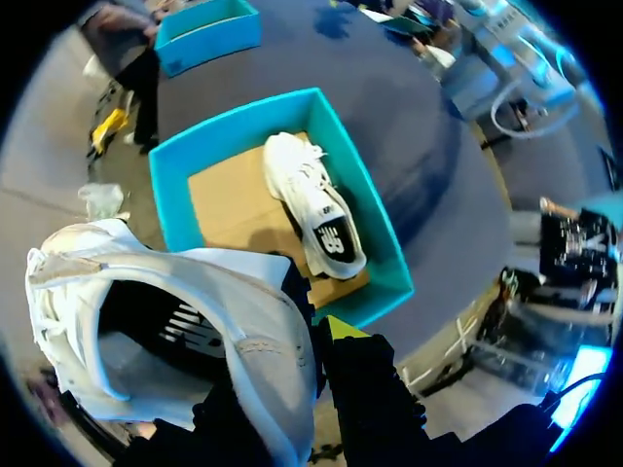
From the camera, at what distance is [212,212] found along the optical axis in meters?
0.375

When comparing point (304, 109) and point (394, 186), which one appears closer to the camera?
point (304, 109)

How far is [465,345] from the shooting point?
1.301 m

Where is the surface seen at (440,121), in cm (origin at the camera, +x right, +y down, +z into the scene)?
(42.8, -38.4, 49.3)

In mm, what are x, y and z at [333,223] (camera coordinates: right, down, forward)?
(42, -26, 365)

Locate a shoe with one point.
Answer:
(244, 322)

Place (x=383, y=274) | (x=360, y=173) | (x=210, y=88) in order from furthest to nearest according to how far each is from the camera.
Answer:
(x=210, y=88), (x=383, y=274), (x=360, y=173)

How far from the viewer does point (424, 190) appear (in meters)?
0.456

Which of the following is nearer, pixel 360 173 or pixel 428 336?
pixel 360 173

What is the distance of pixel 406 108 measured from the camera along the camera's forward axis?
1.556ft

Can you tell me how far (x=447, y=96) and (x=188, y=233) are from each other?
0.937 metres

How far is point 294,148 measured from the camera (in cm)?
33.1

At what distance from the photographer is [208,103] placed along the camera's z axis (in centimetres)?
39.4

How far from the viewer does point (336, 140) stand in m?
0.309

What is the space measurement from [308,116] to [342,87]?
0.216 meters

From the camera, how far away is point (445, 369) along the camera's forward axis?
4.163 feet

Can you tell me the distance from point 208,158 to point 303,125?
0.204 metres

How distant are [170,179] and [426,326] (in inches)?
25.40
